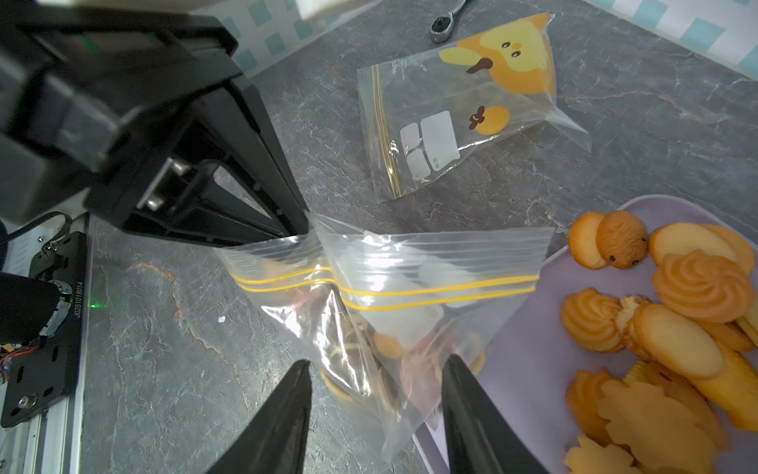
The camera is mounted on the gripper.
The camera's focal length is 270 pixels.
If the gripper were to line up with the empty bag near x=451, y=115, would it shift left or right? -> Right.
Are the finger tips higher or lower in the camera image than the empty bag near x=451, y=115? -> The finger tips are lower in the camera image.
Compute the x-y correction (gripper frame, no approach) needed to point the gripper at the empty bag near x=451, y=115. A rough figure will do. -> It's 7 centimetres to the right and 7 centimetres up.
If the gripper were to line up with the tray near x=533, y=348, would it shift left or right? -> Right.
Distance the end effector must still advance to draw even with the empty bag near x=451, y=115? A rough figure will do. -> Looks like 22 centimetres.
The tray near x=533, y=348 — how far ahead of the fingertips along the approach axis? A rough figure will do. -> 8 centimetres along the approach axis.
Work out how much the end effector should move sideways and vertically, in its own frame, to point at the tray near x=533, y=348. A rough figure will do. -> The alignment correction needed for the tray near x=533, y=348 in the gripper frame is 12 centimetres to the right and 8 centimetres down.
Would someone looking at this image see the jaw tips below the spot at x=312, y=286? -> Yes.
